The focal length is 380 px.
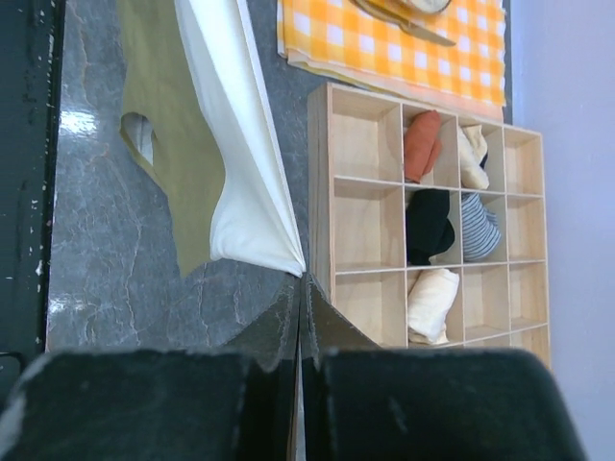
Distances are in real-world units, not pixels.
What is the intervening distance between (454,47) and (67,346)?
0.674m

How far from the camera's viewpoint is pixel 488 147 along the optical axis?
24.14 inches

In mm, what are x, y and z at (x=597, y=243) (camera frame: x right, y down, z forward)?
(466, 19, 594)

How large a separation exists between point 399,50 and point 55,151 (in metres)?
0.466

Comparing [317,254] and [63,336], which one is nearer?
[63,336]

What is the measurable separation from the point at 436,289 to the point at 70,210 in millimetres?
438

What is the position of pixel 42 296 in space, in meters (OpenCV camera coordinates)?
(-0.236, 0.058, 0.333)

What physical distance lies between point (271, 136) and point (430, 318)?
0.417 meters

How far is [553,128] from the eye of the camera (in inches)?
25.80

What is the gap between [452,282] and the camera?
0.509 meters

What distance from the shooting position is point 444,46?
23.70 inches

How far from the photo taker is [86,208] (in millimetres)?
353

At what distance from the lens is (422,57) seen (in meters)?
0.575

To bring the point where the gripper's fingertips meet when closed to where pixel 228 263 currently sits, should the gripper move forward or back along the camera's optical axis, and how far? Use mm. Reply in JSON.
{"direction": "forward", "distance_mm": 269}

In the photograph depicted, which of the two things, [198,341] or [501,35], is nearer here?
[198,341]

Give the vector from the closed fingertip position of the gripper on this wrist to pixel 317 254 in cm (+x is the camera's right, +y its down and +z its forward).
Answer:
(1.6, 0.6, 30.3)

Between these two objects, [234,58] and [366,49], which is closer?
[234,58]

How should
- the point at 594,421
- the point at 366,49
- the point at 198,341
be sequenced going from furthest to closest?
the point at 594,421 → the point at 366,49 → the point at 198,341

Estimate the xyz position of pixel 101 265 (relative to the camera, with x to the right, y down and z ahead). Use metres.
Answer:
(-0.196, 0.033, 0.357)

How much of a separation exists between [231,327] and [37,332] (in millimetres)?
178

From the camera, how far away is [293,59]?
457 millimetres

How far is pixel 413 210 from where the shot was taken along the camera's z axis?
51.6cm

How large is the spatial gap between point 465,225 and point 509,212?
179 mm

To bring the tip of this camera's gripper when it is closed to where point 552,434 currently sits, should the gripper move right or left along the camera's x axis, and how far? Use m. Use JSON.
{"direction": "right", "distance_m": 0.022}

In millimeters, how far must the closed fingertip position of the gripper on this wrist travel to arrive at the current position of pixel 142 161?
284

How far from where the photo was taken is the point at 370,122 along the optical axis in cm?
52.2

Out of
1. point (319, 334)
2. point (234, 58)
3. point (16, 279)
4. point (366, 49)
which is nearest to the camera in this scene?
point (319, 334)
